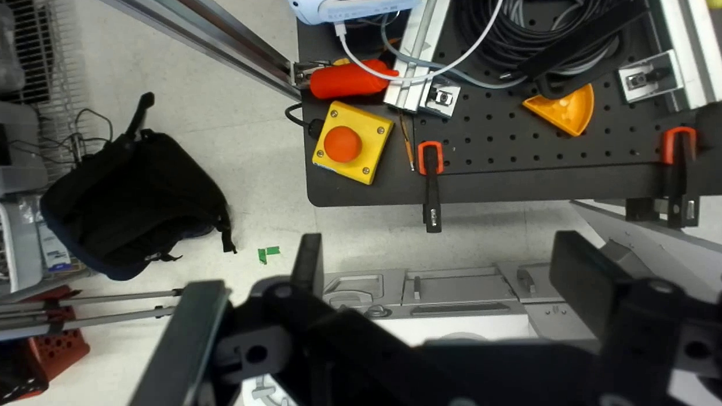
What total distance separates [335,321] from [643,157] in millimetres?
533

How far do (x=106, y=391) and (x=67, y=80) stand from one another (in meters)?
1.114

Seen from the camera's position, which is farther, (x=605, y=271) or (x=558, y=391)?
(x=605, y=271)

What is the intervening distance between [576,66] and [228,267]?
123.5 cm

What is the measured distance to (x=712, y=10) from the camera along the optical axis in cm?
46.4

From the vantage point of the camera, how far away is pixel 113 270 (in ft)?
3.660

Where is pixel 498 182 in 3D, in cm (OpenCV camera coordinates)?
(16.9, -2.5, 52.1)

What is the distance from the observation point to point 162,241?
1.242m

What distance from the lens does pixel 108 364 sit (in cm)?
156.3

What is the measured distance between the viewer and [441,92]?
0.495 m

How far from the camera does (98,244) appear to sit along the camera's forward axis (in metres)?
1.089

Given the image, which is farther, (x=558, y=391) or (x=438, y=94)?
(x=438, y=94)

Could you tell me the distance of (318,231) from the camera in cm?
136.3

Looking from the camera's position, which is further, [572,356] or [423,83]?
[423,83]

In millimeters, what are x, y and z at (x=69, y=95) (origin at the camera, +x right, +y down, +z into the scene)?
(-967, -356, 1420)

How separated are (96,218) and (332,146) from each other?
95.1cm

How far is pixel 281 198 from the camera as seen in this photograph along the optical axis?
1.367m
